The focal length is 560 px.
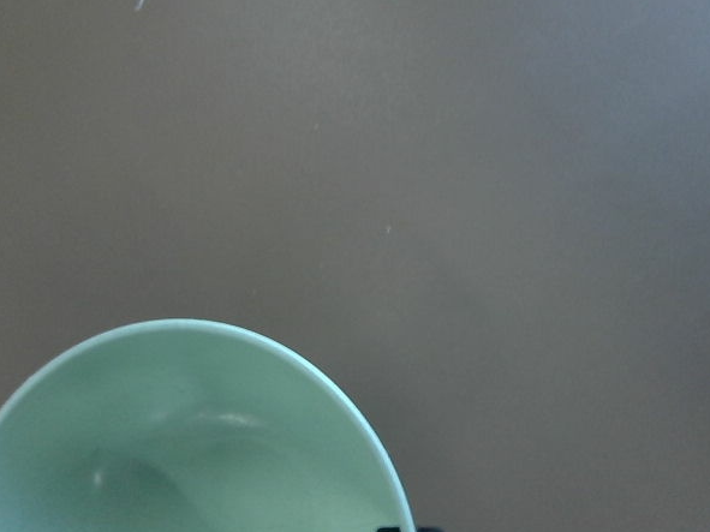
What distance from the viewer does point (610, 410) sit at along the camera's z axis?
0.227 metres

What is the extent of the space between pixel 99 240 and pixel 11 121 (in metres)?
0.087

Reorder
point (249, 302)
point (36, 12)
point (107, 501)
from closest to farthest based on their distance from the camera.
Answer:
point (107, 501) < point (249, 302) < point (36, 12)

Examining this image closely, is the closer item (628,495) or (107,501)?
(107,501)

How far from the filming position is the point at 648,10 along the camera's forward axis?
26.0cm

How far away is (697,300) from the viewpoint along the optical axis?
231 millimetres

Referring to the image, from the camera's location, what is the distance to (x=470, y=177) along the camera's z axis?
25.5 cm

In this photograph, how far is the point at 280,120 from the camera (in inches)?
10.73

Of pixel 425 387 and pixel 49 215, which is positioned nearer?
pixel 425 387

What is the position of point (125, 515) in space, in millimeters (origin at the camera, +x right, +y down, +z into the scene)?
(-81, 88, 198)

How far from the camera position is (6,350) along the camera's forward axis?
266 millimetres

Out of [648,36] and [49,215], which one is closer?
[648,36]

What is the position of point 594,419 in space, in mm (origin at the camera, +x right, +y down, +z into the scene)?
(98, 63, 227)

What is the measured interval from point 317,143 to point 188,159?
65 millimetres

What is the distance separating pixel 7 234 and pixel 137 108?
0.090 m

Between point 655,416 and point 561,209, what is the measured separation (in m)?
0.094

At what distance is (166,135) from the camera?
0.915 ft

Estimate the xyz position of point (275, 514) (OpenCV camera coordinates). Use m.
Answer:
(-0.029, 0.091, 0.205)

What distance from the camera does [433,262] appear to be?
0.249 meters

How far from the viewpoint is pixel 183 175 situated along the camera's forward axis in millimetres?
273

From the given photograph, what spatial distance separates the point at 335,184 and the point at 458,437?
126 millimetres

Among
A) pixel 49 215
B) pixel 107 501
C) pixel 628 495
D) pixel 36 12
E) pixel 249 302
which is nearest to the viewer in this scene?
pixel 107 501

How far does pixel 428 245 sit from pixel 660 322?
0.102 m
